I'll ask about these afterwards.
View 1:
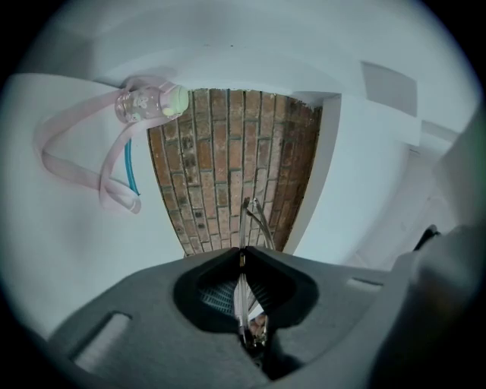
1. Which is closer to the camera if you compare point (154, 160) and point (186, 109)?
point (186, 109)
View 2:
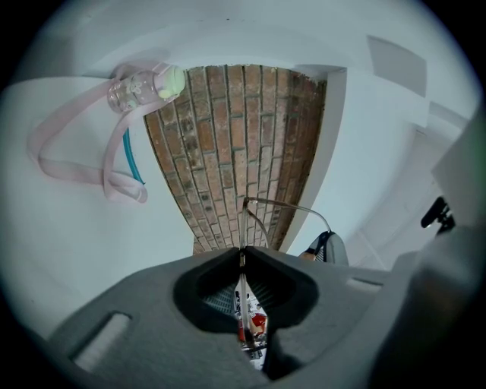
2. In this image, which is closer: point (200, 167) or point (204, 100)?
point (204, 100)
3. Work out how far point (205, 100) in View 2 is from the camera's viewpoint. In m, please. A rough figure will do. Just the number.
0.31
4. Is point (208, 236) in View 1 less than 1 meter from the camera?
yes
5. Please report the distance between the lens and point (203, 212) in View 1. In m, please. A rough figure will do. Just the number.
0.53
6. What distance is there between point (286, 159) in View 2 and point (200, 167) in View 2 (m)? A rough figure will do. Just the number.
0.39
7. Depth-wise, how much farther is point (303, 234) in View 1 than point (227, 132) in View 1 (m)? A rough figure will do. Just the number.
0.16
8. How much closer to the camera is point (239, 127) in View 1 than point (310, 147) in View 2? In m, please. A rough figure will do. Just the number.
0.11
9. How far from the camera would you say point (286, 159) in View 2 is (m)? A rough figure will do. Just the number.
0.52
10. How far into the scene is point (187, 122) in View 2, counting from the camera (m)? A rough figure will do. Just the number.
0.34
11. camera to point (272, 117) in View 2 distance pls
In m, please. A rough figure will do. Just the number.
0.39
